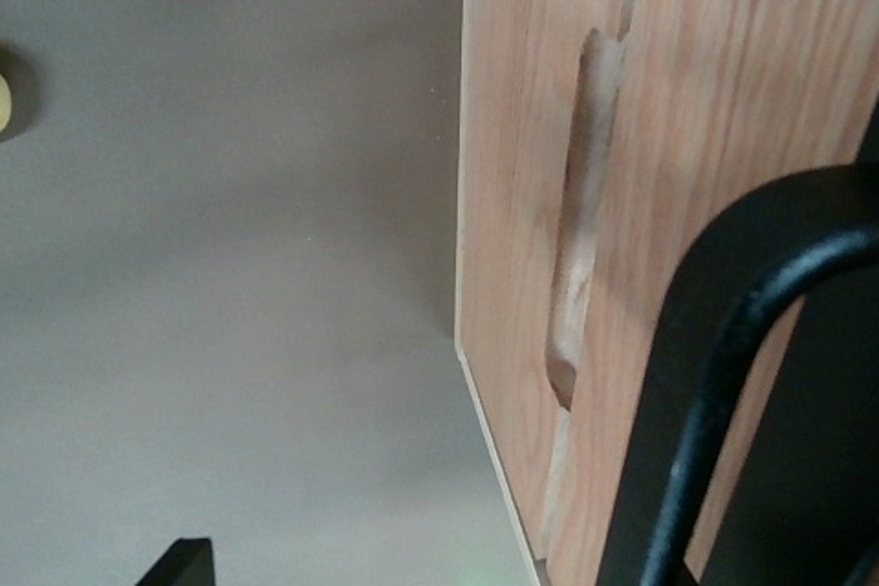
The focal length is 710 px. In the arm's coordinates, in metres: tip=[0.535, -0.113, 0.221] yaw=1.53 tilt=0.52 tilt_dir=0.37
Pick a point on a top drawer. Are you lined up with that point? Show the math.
Top drawer: pixel (760, 21)
Spot straight below the gripper: (338, 128)
Gap right in the picture ≈ 0.068 m
Gap up in the picture ≈ 0.103 m
Picture right, in the arm's axes = (cos(yaw), sin(yaw)) = (cos(1.53), sin(1.53)) = (0.041, 0.999)
Picture up, in the arm's axes = (-sin(yaw), cos(yaw)) = (-0.999, 0.041)
Move = gap right · picture right + gap up · picture up = 0.068 · (0.041, 0.999) + 0.103 · (-0.999, 0.041) = (-0.100, 0.072) m
Target = tip + move = (0.535, -0.113) + (-0.100, 0.072) = (0.435, -0.041) m
Distance to move = √((-0.100)² + 0.072²) = 0.123 m
Lined up (within 0.02 m)? 0.123 ≥ 0.02, so no
